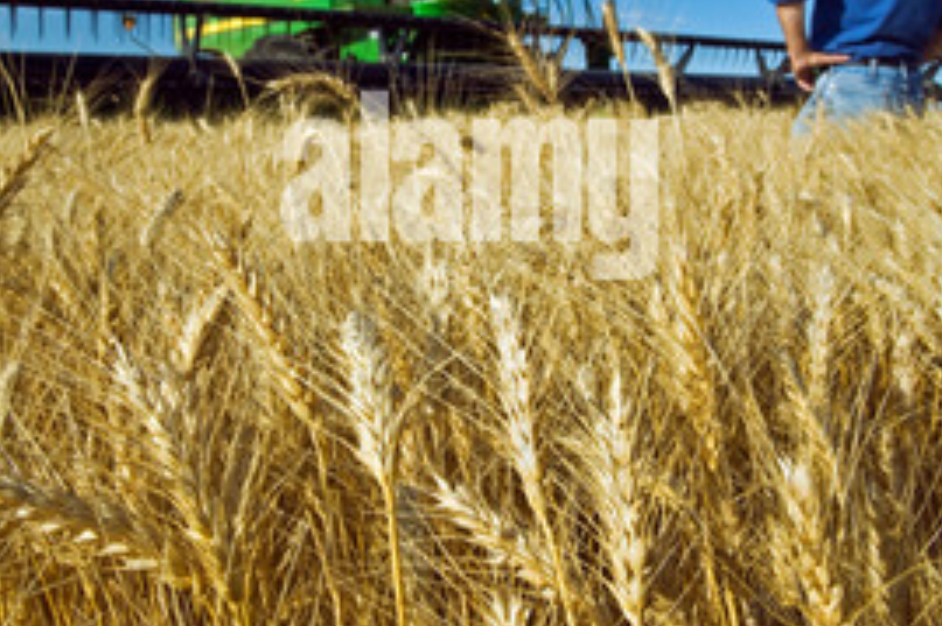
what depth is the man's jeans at It's 3.36 m away.
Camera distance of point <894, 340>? The depth is 1.47 m.
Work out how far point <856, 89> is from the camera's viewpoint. It's roughly 3.36 m from the lens.
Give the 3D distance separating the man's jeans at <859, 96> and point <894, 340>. Roughly 2.05 m in a straight line.
